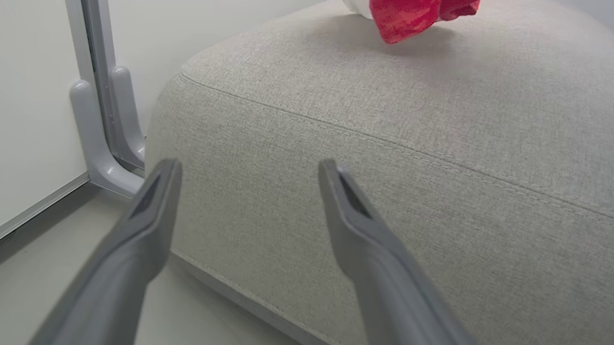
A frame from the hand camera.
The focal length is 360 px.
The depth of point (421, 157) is 27.5 centimetres.
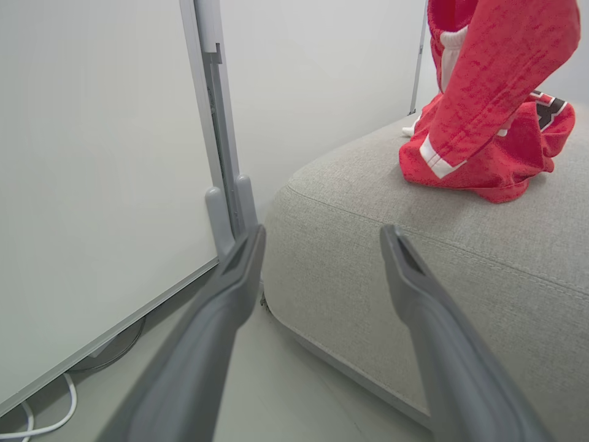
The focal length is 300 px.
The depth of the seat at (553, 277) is 22.6 centimetres.
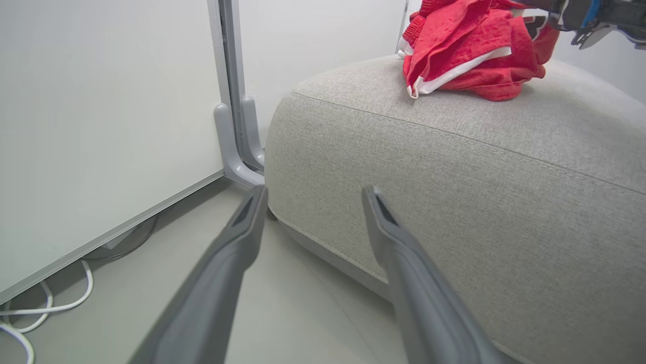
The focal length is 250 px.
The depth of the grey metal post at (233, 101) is 60.4 centimetres.
